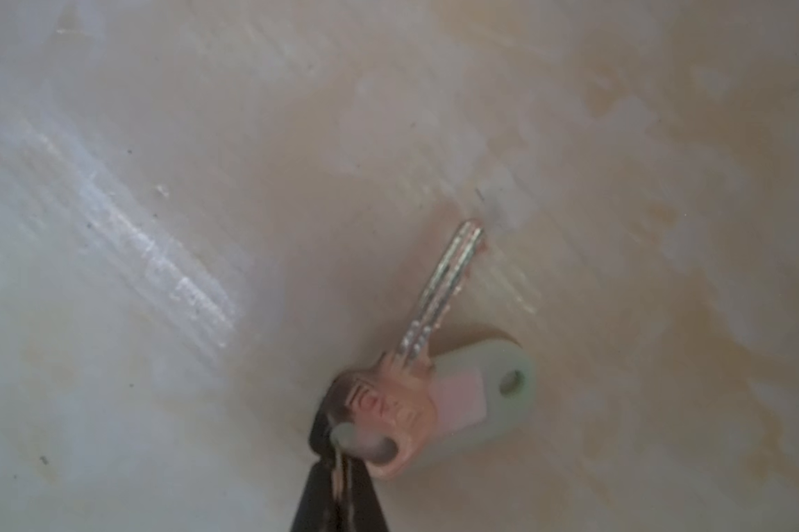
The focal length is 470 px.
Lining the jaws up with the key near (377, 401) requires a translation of 0.9cm right and 1.2cm up.
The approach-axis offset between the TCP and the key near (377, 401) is 1.1cm.
